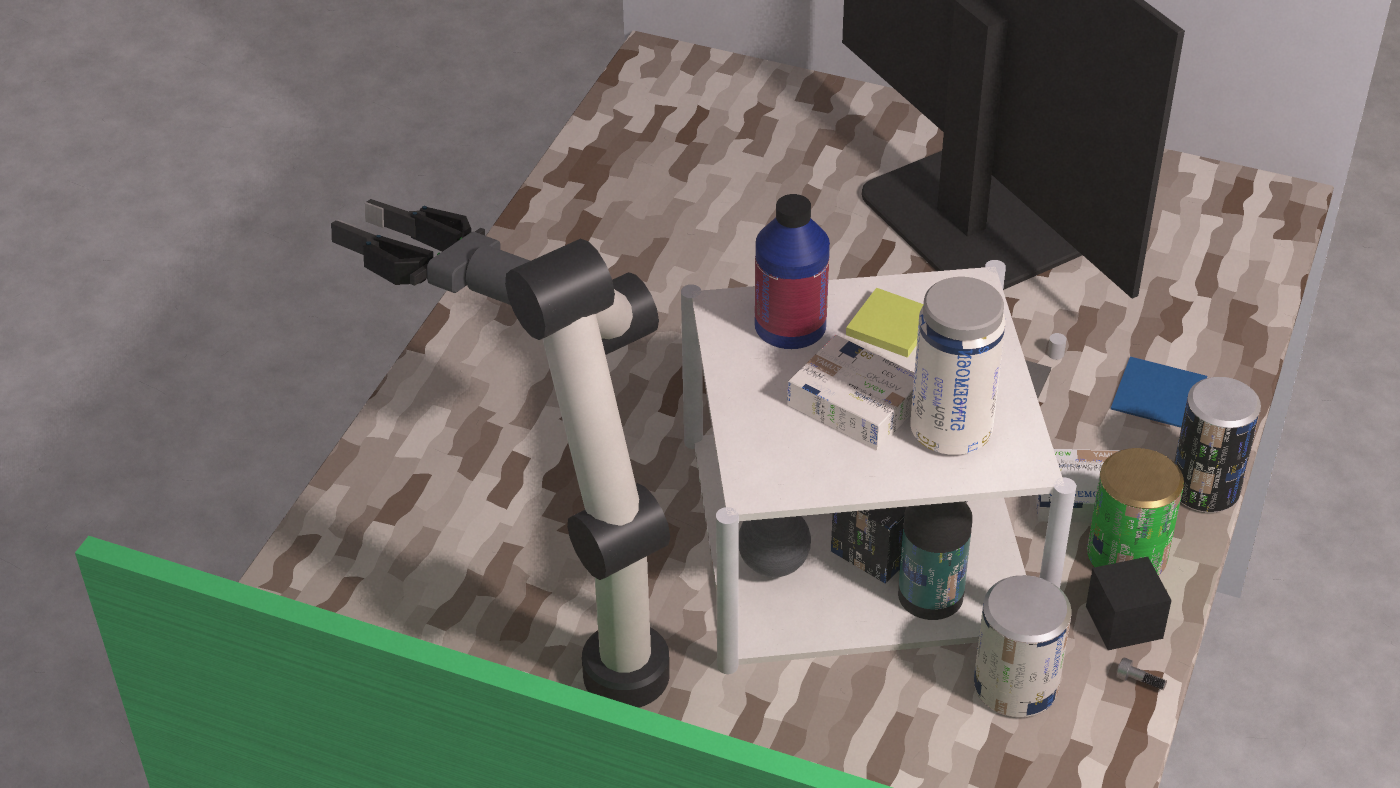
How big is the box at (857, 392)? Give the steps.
True span: about 10.0 cm
Edge pixels: (804, 365), (907, 417)
Span in pixels = sqrt((907 - 804)^2 + (417 - 365)^2) = 115 px
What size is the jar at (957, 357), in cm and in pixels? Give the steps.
True span: about 15.4 cm
Edge pixels: (946, 453), (967, 277)
Span in pixels = sqrt((967 - 946)^2 + (453 - 277)^2) = 177 px
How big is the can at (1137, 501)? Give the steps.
True span: about 10.1 cm
Edge pixels: (1127, 560), (1146, 449)
Span in pixels = sqrt((1146 - 1127)^2 + (560 - 449)^2) = 113 px
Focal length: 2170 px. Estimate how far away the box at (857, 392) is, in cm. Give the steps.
Depth = focal length * true span / span in pixels = 2170 * 10.0 / 115 = 188.7 cm
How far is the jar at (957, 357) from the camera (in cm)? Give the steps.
Depth = focal length * true span / span in pixels = 2170 * 15.4 / 177 = 188.8 cm
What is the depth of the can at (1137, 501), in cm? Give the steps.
Depth = focal length * true span / span in pixels = 2170 * 10.1 / 113 = 194.0 cm
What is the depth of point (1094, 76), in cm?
205.7
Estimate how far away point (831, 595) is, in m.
1.97
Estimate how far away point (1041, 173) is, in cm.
220.0
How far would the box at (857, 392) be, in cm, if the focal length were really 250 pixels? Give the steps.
Depth = focal length * true span / span in pixels = 250 * 10.0 / 115 = 21.7 cm
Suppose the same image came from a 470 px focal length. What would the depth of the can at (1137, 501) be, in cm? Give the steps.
Depth = focal length * true span / span in pixels = 470 * 10.1 / 113 = 42.0 cm
